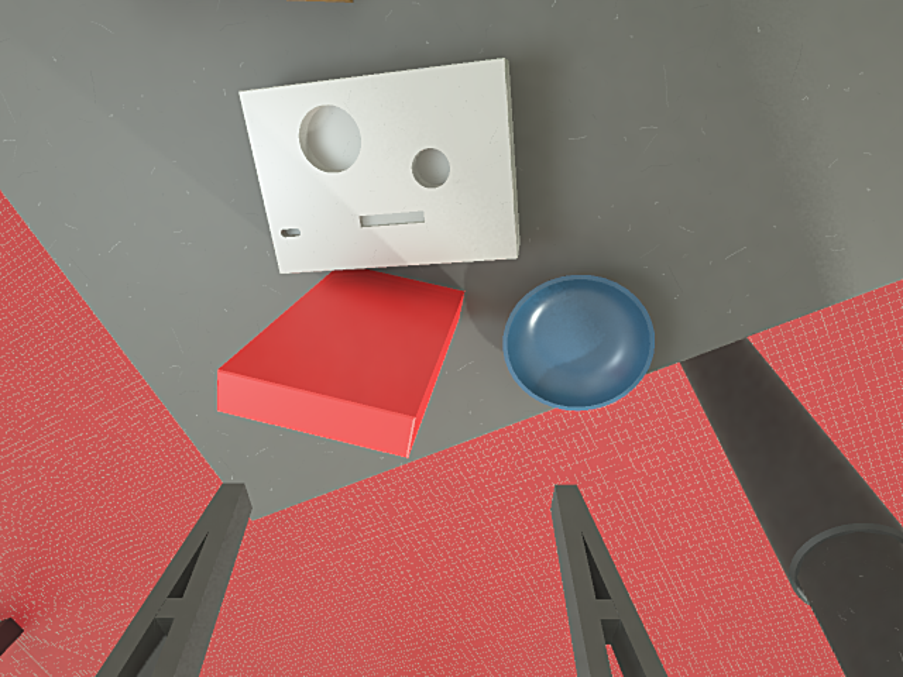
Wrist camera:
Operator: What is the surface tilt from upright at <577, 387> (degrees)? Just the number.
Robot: 47
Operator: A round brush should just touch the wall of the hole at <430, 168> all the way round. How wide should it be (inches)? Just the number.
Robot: 0.9
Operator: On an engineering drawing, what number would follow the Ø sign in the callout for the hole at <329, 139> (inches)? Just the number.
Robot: 1.5
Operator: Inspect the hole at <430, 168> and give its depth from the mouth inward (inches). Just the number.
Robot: 0.6
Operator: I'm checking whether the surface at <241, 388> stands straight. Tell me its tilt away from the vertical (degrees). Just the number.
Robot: 90
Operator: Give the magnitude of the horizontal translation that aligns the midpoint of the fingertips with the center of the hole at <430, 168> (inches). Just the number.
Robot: 2.1
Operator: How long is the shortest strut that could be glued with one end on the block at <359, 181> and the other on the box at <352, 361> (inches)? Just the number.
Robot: 0.2
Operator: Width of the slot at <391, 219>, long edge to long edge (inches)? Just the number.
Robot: 0.3
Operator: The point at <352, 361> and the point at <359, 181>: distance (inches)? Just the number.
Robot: 4.8
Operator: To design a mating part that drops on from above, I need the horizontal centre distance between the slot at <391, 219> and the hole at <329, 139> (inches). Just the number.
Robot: 2.3
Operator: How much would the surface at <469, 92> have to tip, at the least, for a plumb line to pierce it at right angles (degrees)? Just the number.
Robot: 0
